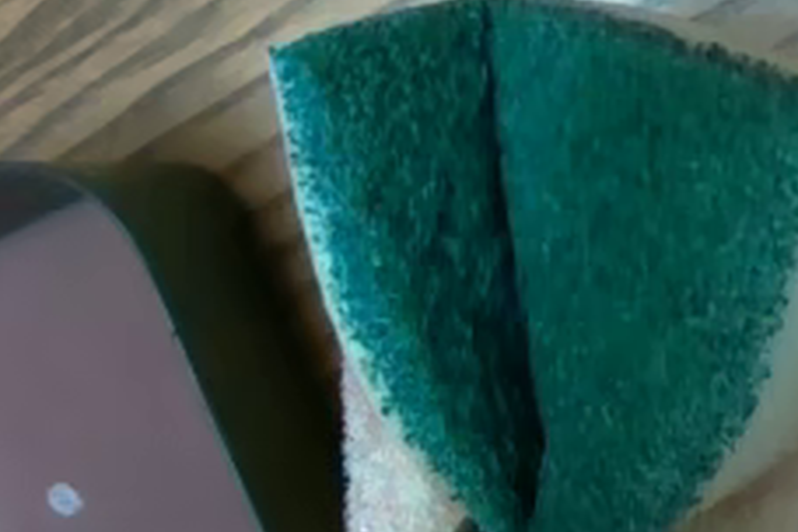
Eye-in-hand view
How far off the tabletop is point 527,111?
approximately 11.2 centimetres
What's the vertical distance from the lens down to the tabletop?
approximately 19.3 centimetres
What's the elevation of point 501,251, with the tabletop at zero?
approximately 11.6 centimetres
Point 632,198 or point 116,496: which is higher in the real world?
point 632,198
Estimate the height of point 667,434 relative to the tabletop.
approximately 11.3 centimetres
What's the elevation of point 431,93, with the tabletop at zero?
approximately 11.4 centimetres
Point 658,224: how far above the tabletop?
approximately 10.8 centimetres
